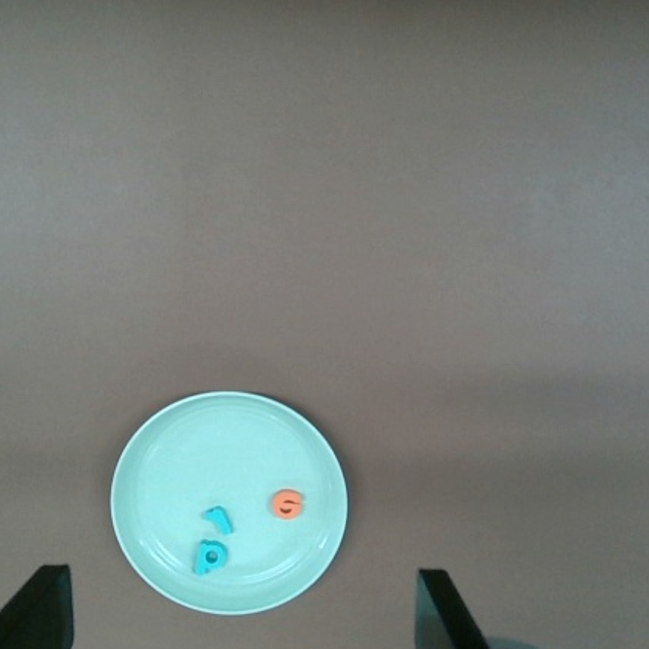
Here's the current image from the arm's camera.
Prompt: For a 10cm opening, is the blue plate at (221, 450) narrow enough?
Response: Nope.

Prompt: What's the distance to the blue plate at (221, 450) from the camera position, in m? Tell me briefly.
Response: The camera is separated from the blue plate at (221, 450) by 0.508m.

